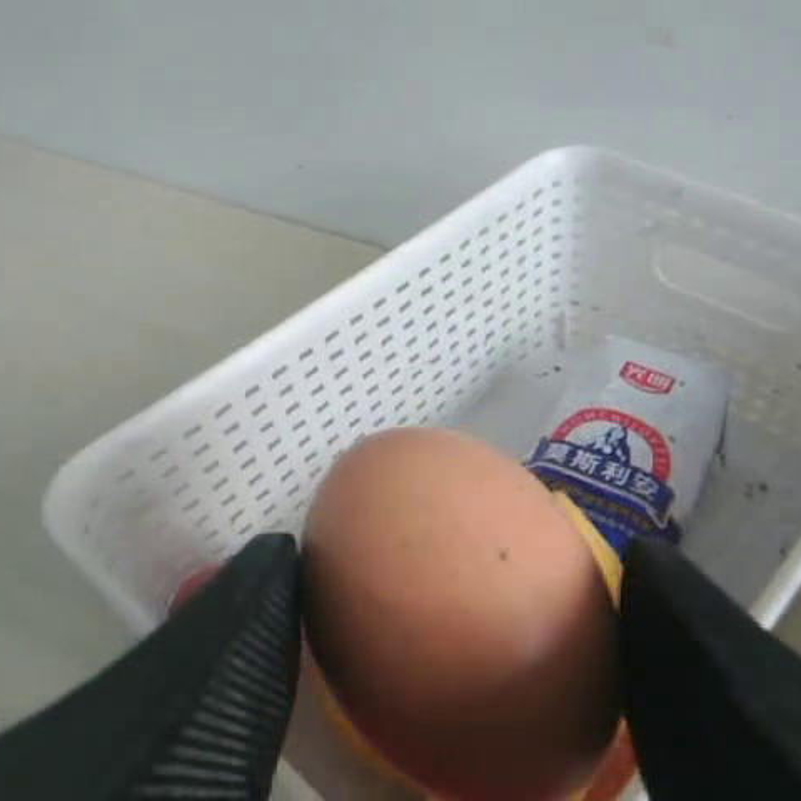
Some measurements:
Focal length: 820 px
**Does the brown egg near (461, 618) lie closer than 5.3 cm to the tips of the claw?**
yes

